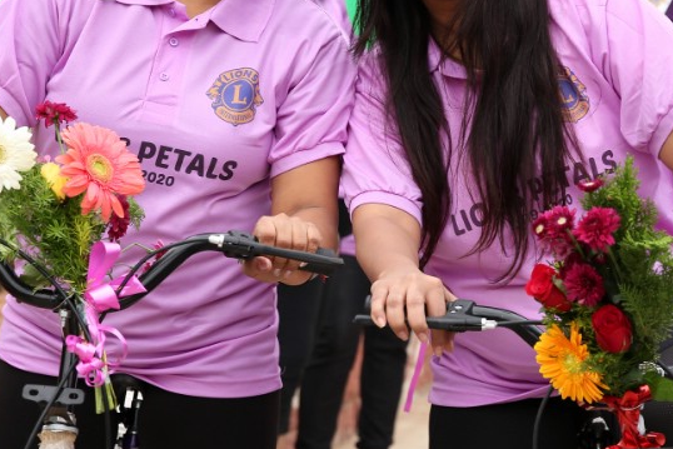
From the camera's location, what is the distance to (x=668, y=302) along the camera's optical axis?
234 cm

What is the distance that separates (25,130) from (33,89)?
15.6 inches

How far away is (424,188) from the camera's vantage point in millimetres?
2642

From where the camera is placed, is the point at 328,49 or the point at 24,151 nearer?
the point at 24,151

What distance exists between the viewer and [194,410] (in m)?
2.76

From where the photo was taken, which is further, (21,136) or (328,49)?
(328,49)

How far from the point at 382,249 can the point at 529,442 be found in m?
0.44

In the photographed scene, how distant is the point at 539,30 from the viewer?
263 cm

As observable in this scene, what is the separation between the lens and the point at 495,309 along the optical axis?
239 cm

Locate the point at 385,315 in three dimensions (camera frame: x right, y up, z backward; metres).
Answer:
(0.08, -0.14, -2.37)

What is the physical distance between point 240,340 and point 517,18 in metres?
0.75

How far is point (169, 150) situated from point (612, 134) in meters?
0.77

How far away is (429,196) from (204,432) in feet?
1.92

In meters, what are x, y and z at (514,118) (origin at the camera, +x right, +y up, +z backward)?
(0.30, 0.18, -2.60)

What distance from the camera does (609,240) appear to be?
7.38 feet

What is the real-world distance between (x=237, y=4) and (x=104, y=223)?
55 centimetres

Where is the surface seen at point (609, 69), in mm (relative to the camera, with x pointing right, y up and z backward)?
(475, 270, -2676)

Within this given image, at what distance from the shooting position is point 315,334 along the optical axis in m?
4.58

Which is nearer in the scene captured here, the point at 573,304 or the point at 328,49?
the point at 573,304

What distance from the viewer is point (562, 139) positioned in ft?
8.64

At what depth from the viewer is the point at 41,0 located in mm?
2738
